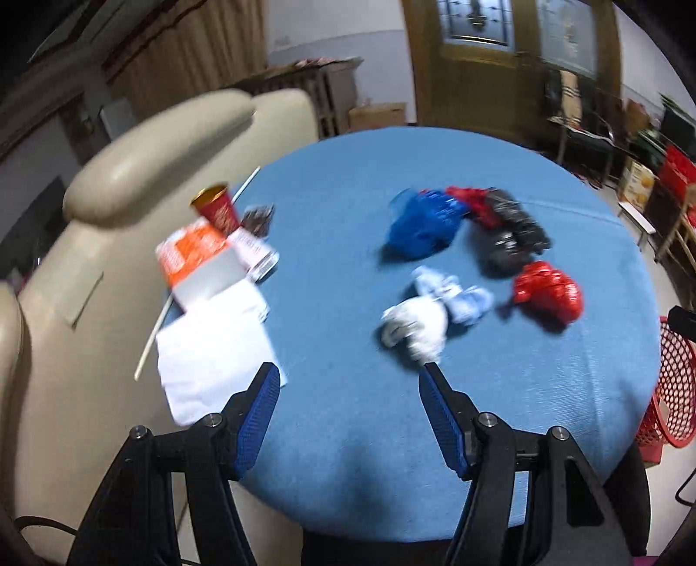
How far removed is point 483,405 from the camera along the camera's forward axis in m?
0.188

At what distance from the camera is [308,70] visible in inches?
54.95

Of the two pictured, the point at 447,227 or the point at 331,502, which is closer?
the point at 331,502

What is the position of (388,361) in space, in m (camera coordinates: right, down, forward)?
(0.037, 0.056, 0.231)

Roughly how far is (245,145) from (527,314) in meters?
0.690

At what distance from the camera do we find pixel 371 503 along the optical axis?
0.510ft

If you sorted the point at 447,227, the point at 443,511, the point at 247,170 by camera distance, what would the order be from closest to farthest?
the point at 443,511, the point at 447,227, the point at 247,170

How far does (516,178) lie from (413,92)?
223.6 cm

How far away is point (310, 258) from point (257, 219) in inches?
5.67

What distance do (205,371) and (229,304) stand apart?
0.077m

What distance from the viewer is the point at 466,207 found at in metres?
0.278

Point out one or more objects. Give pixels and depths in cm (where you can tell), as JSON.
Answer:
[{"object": "red paper cup", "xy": [217, 209], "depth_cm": 35.7}, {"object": "orange-and-white carton", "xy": [195, 261], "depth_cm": 25.7}, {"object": "white bag", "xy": [417, 322], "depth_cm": 20.2}, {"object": "cream sofa", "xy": [87, 278]}, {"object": "flat white sheet", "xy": [217, 353], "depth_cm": 23.6}]

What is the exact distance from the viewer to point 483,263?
0.928 ft

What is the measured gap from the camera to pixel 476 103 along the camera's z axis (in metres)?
1.775

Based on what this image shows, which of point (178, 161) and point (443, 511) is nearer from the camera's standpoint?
point (443, 511)

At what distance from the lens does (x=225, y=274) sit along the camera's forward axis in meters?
0.276

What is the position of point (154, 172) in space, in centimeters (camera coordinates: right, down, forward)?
(-33.6, -22.1, 33.6)

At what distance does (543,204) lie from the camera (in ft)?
1.119
